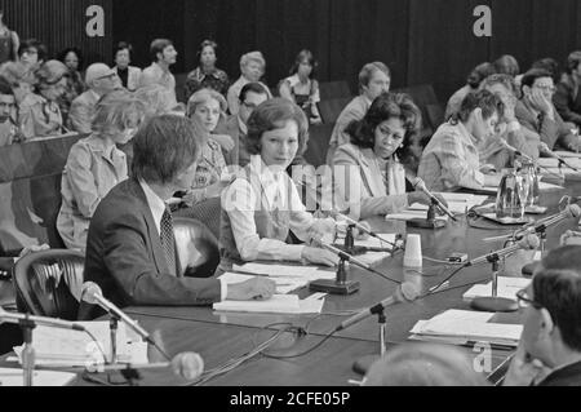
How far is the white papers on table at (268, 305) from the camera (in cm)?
547.6
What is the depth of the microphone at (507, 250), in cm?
615.8
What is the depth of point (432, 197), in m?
7.92
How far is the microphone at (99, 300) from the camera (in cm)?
422.9
